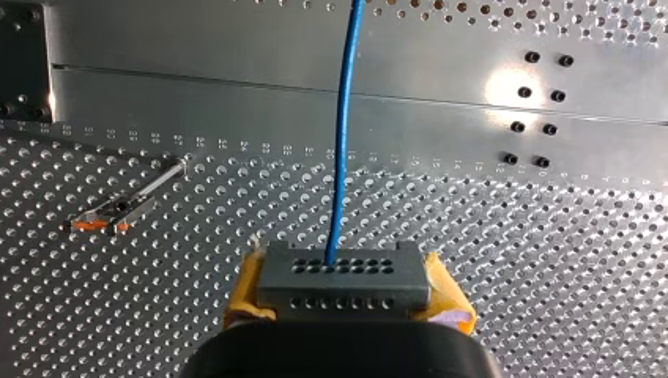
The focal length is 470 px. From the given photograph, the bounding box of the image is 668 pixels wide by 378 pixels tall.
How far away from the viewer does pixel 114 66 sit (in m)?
0.415

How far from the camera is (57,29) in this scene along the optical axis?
405 millimetres

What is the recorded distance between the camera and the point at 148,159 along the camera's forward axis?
440mm

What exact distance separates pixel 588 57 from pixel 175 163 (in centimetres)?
38.0

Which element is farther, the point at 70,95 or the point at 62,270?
the point at 62,270

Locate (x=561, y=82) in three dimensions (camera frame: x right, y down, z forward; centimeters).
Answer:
(20.0, -10.6, 42.2)

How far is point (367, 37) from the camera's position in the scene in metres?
0.409

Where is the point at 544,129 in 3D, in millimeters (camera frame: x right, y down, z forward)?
(190, -66, 433)

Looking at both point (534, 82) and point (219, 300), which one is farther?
point (219, 300)

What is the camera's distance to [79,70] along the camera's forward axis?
1.374 ft

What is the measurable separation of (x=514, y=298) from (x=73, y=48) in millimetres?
476

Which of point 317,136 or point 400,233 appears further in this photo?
point 400,233

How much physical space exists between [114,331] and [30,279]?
9.6 cm

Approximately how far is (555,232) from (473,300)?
0.104 meters

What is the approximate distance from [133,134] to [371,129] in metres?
0.217

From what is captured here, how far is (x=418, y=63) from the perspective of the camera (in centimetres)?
41.6

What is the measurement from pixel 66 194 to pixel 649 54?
0.543m

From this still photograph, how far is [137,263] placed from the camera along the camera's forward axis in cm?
47.4

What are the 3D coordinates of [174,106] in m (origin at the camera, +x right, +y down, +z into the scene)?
(-0.145, -0.086, 0.426)

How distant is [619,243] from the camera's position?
469 mm

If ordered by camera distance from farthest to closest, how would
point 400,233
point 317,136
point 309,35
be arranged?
point 400,233
point 317,136
point 309,35

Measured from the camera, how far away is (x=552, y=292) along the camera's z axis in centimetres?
48.5

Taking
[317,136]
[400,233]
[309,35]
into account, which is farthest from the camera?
[400,233]
